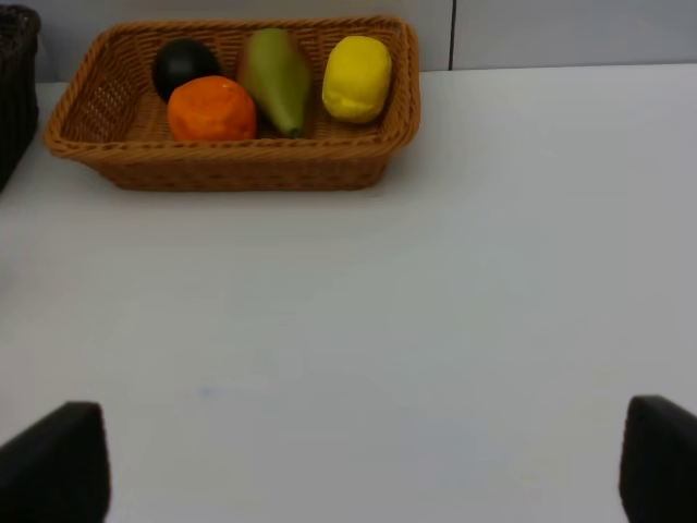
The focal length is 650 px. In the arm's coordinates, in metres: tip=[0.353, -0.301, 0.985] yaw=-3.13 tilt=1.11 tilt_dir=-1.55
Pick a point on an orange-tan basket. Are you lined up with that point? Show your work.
Orange-tan basket: pixel (252, 168)
Going straight down, the gripper lands: below the picture
Error right in the picture ≈ -0.083 m
Error up in the picture ≈ 0.343 m
Picture right, in the arm's axes = (cos(yaw), sin(yaw)) = (cos(-3.13), sin(-3.13)) = (-1.000, -0.012)
Picture up, in the arm's axes = (-sin(yaw), cos(yaw)) = (0.012, -1.000)
Move = error right × picture right + error up × picture up = -0.083 × (-1.000, -0.012) + 0.343 × (0.012, -1.000) = (0.087, -0.342) m
Target = tip + move = (0.353, -0.301) + (0.087, -0.342) = (0.440, -0.643) m
Distance to move = √(0.087² + (-0.342)²) = 0.353 m
Lined up (within 0.02 m)? 0.353 ≥ 0.02, so no
